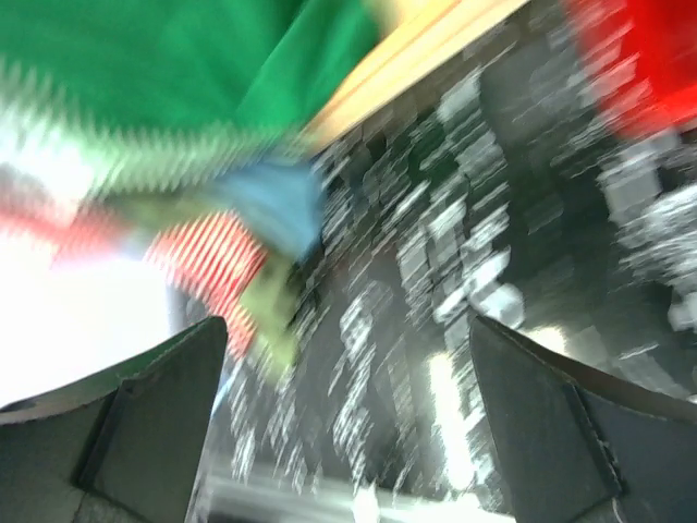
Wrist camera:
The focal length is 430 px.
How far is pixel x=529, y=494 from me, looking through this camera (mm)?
99 millimeters
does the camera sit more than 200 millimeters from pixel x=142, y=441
No
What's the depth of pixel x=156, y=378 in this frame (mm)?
94 millimeters
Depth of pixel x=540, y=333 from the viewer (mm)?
318 millimeters
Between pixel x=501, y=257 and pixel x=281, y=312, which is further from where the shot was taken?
Pixel x=281, y=312
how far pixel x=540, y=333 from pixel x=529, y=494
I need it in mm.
240 millimeters
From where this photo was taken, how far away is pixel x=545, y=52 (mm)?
319 millimeters
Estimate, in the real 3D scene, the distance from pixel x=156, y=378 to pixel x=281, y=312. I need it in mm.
437 millimeters
